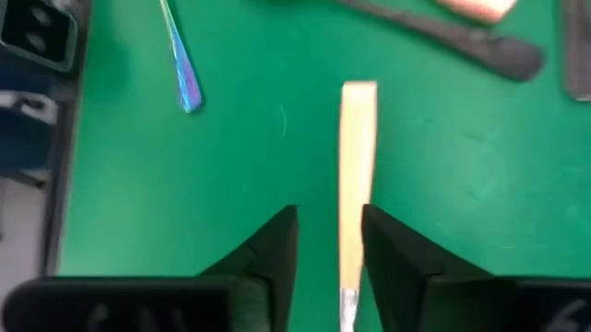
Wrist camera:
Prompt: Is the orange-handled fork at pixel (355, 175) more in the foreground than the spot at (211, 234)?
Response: yes

